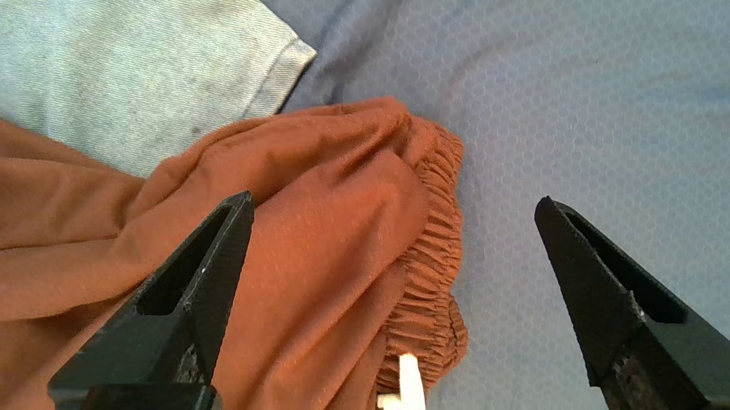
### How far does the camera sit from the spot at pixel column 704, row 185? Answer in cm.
The depth is 24.4 cm.

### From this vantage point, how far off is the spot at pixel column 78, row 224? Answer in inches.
Estimated at 7.9 in.

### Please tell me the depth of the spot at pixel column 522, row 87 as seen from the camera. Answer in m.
The depth is 0.233 m.

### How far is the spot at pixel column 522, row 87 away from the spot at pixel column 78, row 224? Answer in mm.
approx 273 mm

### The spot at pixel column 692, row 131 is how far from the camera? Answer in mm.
240 mm.

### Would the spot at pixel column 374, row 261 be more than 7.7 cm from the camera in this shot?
yes

